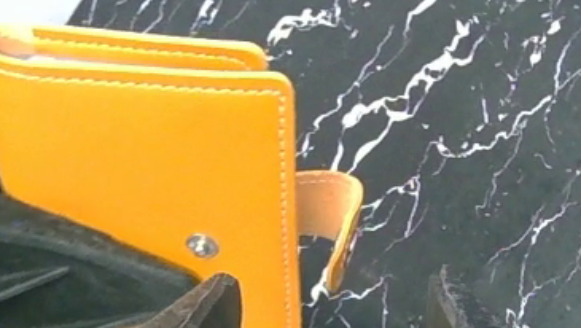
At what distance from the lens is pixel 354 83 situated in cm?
49.8

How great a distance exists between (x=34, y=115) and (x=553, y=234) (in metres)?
0.31

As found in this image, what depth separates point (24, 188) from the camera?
0.601ft

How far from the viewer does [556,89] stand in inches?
16.13

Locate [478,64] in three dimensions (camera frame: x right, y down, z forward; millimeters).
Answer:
(123, -65, 445)

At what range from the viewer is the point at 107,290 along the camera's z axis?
0.19 meters

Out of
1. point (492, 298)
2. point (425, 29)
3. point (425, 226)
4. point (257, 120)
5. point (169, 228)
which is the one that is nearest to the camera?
point (257, 120)

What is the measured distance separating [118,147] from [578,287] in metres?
0.29

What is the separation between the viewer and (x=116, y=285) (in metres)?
0.19

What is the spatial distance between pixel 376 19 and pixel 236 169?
358 mm

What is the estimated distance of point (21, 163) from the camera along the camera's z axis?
0.18 m

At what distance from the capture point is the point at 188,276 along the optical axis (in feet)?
0.62

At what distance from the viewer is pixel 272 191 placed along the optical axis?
169 mm

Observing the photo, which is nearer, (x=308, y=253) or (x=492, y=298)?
(x=492, y=298)

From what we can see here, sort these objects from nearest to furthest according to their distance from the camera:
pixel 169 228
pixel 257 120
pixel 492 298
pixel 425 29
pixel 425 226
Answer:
1. pixel 257 120
2. pixel 169 228
3. pixel 492 298
4. pixel 425 226
5. pixel 425 29

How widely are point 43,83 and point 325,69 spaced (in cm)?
36.8

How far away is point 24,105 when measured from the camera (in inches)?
6.59

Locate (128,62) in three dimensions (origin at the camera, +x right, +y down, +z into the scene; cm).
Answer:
(-3.8, -2.4, 17.2)

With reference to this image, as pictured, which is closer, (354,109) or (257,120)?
(257,120)

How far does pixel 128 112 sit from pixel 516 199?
0.30 metres

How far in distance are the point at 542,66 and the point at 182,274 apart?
0.31m

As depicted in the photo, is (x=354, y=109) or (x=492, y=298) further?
(x=354, y=109)

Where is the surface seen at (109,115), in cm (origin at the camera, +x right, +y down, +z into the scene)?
(-4.1, -1.1, 16.5)
